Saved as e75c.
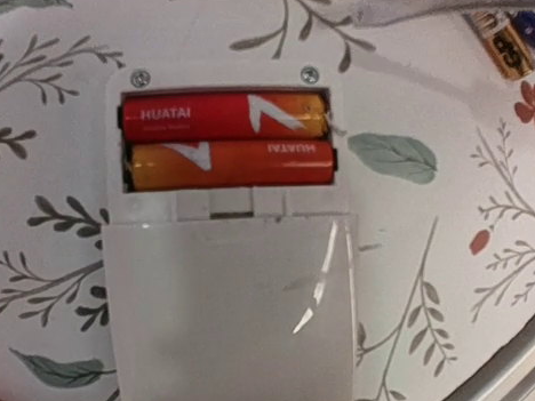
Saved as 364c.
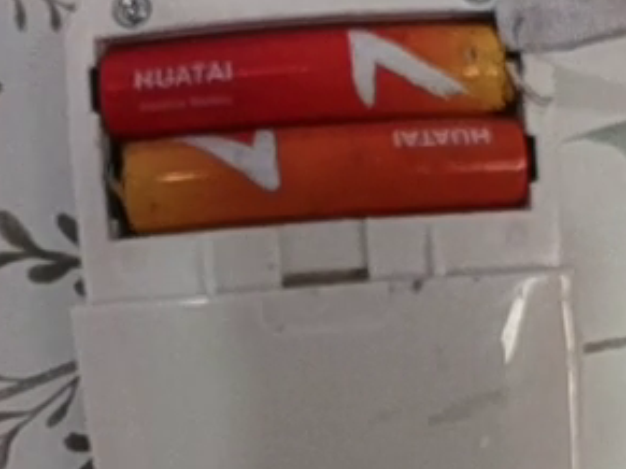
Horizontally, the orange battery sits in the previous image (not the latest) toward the left.
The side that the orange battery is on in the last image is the right.
